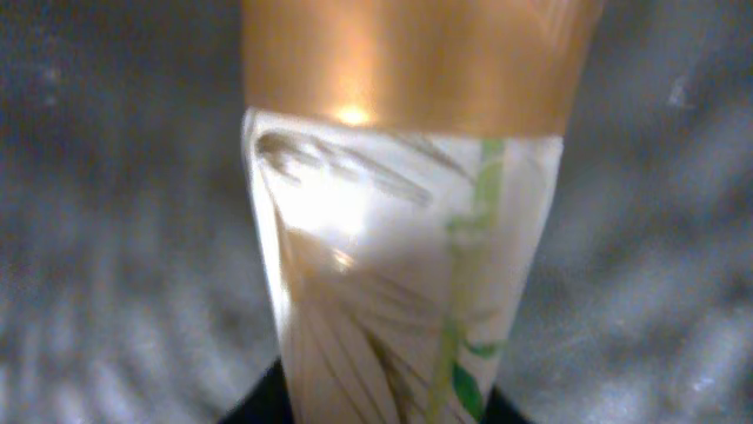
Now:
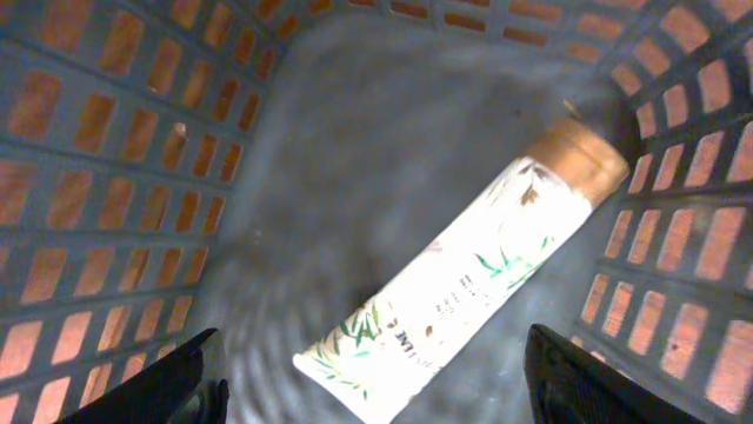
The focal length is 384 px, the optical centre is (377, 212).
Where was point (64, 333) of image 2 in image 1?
out of view
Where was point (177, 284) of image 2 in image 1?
out of view
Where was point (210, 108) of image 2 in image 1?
out of view
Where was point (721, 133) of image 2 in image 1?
out of view
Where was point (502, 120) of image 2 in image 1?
out of view
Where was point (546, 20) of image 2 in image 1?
out of view
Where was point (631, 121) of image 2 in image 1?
out of view
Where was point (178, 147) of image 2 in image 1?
out of view
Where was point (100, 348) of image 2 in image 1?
out of view
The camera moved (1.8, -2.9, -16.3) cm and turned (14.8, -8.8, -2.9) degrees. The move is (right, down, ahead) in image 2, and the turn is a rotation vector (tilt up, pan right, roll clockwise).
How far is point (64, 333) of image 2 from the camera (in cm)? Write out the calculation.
Same point in image 1: out of view, so can't triangulate
Estimated depth ~ 20.3 cm
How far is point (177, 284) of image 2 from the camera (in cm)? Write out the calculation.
Same point in image 1: out of view, so can't triangulate
Estimated depth ~ 26.2 cm
